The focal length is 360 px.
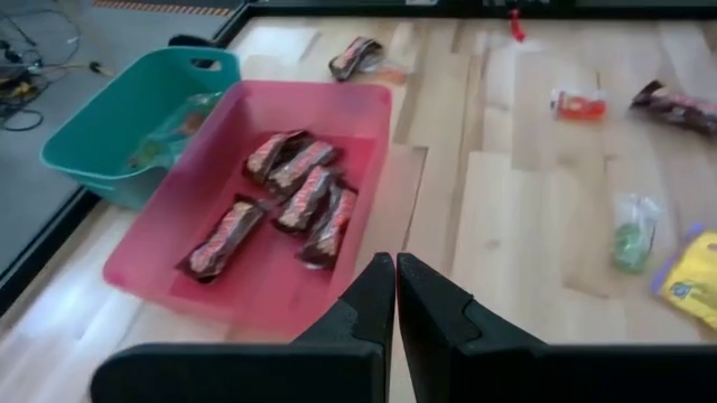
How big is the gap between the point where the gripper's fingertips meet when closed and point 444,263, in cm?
22.1

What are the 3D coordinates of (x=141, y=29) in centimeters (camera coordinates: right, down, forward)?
(-170.8, -136.3, 279.0)

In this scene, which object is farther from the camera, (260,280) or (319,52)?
(319,52)

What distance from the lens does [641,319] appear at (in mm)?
270

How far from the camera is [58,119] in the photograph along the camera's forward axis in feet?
7.08

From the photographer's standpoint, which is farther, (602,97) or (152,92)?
(152,92)

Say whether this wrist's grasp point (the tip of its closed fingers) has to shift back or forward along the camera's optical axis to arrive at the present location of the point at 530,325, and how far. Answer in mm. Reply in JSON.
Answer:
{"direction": "forward", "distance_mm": 169}

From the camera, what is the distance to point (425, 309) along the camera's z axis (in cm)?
7.2

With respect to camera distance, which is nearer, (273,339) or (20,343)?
(273,339)

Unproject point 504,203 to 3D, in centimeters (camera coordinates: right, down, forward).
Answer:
(13.8, -0.2, 34.8)

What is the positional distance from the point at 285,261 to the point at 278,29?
44.6 cm

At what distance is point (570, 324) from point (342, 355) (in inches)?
11.82

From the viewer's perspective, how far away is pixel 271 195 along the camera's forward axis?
38.1 cm

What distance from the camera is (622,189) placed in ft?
1.11

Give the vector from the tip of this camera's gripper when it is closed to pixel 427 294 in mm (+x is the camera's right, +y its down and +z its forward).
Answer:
(4, 0, -33)

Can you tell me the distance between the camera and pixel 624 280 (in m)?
0.29

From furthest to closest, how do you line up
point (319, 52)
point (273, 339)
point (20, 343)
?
1. point (319, 52)
2. point (20, 343)
3. point (273, 339)

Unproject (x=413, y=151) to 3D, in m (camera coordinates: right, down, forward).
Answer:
(0.058, -0.059, 0.403)

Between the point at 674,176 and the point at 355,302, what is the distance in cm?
40.6

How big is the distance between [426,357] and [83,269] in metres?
0.42

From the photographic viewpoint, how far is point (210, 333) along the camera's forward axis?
0.31 m

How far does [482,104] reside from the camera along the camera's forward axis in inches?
17.14

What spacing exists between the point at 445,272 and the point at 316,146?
194mm

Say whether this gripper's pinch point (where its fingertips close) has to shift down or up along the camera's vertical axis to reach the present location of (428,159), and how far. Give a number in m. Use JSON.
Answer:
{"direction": "up", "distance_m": 0.068}

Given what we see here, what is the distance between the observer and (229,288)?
32.9 cm

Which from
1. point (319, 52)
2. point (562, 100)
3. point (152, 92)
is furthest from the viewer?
point (319, 52)

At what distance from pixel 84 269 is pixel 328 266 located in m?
0.26
